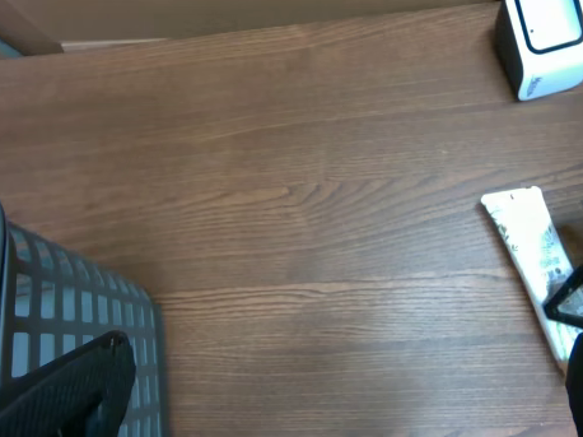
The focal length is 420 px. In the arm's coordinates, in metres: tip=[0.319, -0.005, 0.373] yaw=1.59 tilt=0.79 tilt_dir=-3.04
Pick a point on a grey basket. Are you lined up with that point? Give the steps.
Grey basket: pixel (27, 301)
Going straight down, the gripper lands at: (369, 352)
Error right in the image ≈ -0.220 m
Error up in the image ≈ 0.028 m
Image right, in the arm's axes = (cos(yaw), sin(yaw)) = (cos(1.59), sin(1.59)) = (-0.019, 1.000)
Image up, in the arm's axes = (-sin(yaw), cos(yaw)) = (-1.000, -0.019)
Move = error right × image right + error up × image up = -0.220 × (-0.019, 1.000) + 0.028 × (-1.000, -0.019) = (-0.024, -0.221) m
Goal = tip + move = (0.319, -0.005) + (-0.024, -0.221) = (0.295, -0.226) m
Distance to move = √((-0.024)² + (-0.221)²) = 0.222 m
Lined up (within 0.02 m)? 0.222 ≥ 0.02, so no
